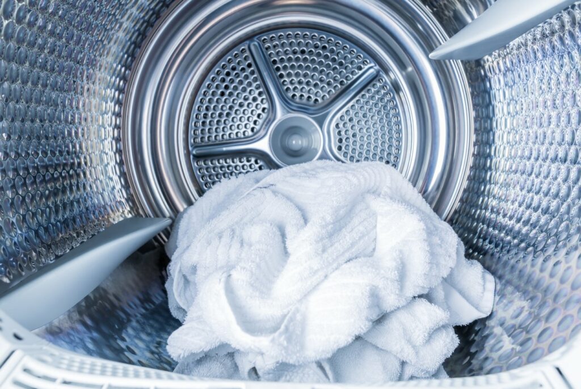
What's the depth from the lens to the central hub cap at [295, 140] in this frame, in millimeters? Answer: 1077 mm
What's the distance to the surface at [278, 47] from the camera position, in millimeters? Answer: 1061 mm
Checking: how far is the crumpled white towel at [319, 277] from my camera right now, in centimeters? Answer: 73.9 cm
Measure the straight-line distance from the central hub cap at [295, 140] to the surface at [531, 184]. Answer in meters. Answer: 0.373 m
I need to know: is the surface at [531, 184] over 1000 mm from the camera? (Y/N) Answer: N
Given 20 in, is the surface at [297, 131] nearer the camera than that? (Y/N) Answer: N
